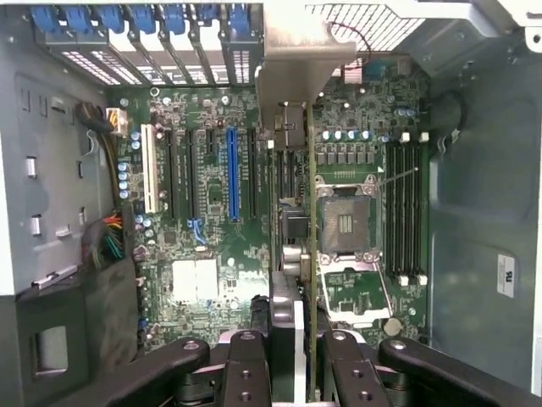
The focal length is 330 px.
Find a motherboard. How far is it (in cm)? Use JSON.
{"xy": [206, 182], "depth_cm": 33.9}
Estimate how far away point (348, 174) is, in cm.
34.6
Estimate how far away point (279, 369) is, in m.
0.11
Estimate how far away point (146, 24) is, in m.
0.21
